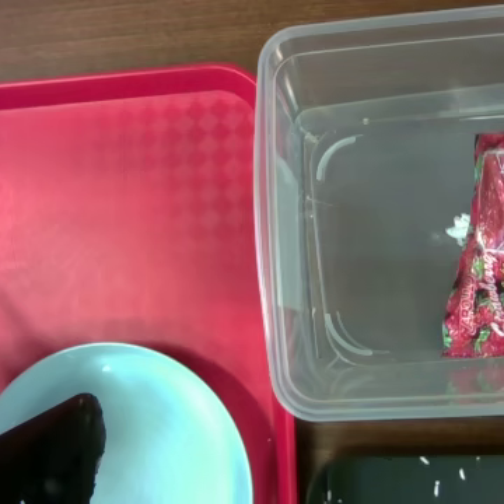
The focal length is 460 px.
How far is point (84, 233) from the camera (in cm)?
31.6
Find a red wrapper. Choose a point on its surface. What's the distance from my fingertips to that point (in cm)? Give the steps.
Where the fingertips would meet: pixel (319, 417), depth ≈ 9.5 cm
Red wrapper: pixel (487, 322), depth ≈ 27.1 cm
Ahead = object depth − fingertip depth = 27.1 − 9.5 = 17.6 cm
Right of the fingertips ≈ 10.0 cm
Down from the fingertips ≈ 0.8 cm
Total distance = √(ahead² + right² + down²) = √(17.6² + 10.0² + 0.8²) = 20.3 cm
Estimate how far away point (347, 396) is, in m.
0.204
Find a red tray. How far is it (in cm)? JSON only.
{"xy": [65, 184], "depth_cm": 32.3}
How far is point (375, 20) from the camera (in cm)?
21.8
